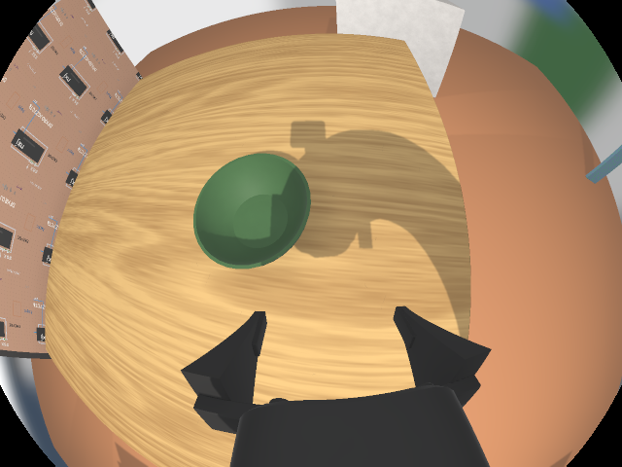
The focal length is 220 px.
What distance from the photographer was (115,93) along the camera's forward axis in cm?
35.9

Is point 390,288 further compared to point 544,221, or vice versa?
point 544,221

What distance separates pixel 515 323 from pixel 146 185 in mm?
1534

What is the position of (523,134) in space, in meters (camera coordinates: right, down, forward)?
(1.871, -0.869, 1.080)

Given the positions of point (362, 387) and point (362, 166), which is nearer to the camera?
point (362, 387)

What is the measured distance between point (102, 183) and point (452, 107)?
194.2cm

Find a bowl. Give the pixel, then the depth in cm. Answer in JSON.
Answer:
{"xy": [252, 211], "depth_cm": 21.1}

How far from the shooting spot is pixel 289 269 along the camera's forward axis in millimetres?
194

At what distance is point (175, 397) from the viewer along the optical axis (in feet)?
0.516

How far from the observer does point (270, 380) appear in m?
0.162

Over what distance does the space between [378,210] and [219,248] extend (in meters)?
0.155

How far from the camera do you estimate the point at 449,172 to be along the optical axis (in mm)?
210

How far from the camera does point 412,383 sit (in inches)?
5.84

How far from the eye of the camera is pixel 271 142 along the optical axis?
0.799 feet

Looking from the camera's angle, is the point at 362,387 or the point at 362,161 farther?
the point at 362,161

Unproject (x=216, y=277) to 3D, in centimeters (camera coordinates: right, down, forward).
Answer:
(-9.5, 4.4, 19.7)

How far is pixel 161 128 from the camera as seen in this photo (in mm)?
291

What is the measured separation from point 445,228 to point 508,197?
1.348 m
